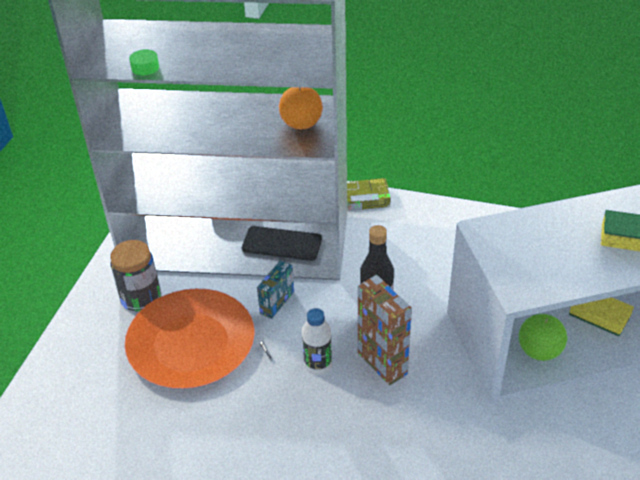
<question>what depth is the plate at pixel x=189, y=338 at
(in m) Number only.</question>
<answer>1.59</answer>
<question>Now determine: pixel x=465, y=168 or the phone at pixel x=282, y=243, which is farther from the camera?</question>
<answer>pixel x=465, y=168</answer>
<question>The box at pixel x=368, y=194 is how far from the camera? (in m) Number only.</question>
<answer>1.83</answer>
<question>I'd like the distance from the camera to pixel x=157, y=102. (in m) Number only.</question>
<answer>1.62</answer>
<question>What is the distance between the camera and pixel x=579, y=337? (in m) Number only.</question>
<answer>1.55</answer>
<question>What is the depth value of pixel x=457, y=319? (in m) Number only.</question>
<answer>1.57</answer>
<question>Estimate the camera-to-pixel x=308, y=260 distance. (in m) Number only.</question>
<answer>1.72</answer>
